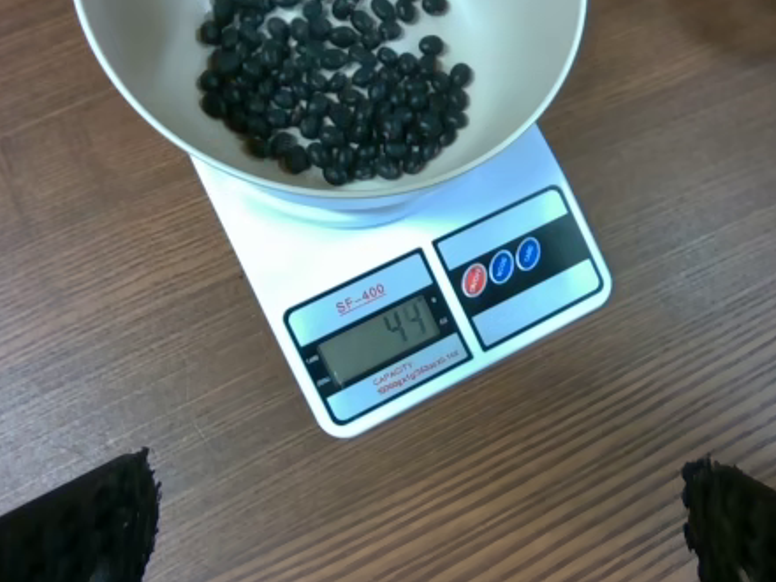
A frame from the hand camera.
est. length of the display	5.0 cm
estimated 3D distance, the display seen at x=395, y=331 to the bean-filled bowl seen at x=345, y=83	10.8 cm
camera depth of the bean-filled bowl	24.2 cm
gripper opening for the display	2.0 cm
